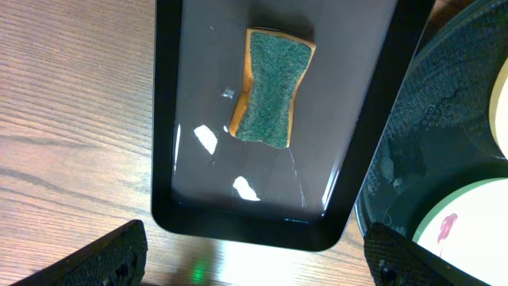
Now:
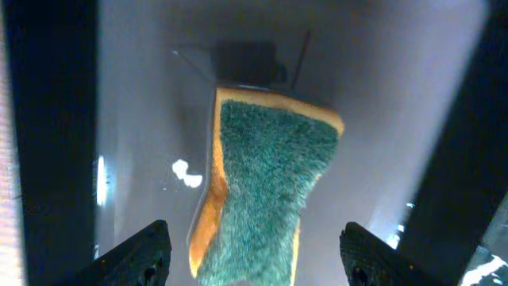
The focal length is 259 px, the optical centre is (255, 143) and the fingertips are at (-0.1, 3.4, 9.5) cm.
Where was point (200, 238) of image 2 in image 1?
[237, 116]
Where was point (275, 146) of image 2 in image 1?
[278, 59]
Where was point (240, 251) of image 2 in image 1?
[259, 120]
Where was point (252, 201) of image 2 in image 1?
[266, 91]
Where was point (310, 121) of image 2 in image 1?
[296, 43]
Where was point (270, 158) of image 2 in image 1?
[275, 66]
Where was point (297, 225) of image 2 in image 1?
[290, 103]
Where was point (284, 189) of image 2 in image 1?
[283, 82]
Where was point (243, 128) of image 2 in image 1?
[261, 47]
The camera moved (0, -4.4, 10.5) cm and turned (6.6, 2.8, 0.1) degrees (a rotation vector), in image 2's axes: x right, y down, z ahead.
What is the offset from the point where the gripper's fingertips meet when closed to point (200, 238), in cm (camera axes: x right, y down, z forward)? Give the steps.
Match in image 1: (237, 116)
Lens distortion: small
Corrected for the turn = (237, 116) rotated by (-6.6, -2.8, -0.1) degrees = (224, 146)
Parallax in y = 146 - 238 = -92 px
Pixels from centre = 146 - 143 = 3 px
Depth = (focal length * move down - pixels from centre * move ahead) / parallax = (259 * (-4.4) - 3 * 10.5) / (-92) = (-1139.6 - 31.5) / (-92) = -1171.1 / (-92) = 12.7 cm
Right of the camera = (x - centre x) * depth / focal length = (200 - 255) * 12.7 / 259 = -2.7 cm
Down from the camera = (y - centre y) * depth / focal length = (238 - 143) * 12.7 / 259 = 4.7 cm
From the fingertips = (right, down, depth) - fingertips = (-2.7, 4.7, 12.7) - (-0.1, 3.4, 9.5) = (-2.6, 1.3, 3.2) cm
Between the fingers? no
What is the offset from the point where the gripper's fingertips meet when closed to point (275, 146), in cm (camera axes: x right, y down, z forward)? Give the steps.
Match in image 1: (278, 59)
Lens distortion: small
Corrected for the turn = (278, 59) rotated by (-6.6, -2.8, -0.1) degrees = (265, 91)
Parallax in y = 91 - 146 = -55 px
Pixels from centre = 91 - 143 = -52 px
Depth = (focal length * move down - pixels from centre * move ahead) / parallax = (259 * (-4.4) - (-52) * 10.5) / (-55) = (-1139.6 - (-546)) / (-55) = -593.6 / (-55) = 10.8 cm
Right of the camera = (x - centre x) * depth / focal length = (275 - 255) * 10.8 / 259 = 0.8 cm
Down from the camera = (y - centre y) * depth / focal length = (146 - 143) * 10.8 / 259 = 0.1 cm
From the fingertips = (right, down, depth) - fingertips = (0.8, 0.1, 10.8) - (-0.1, 3.4, 9.5) = (0.9, -3.3, 1.3) cm
Between the fingers? no
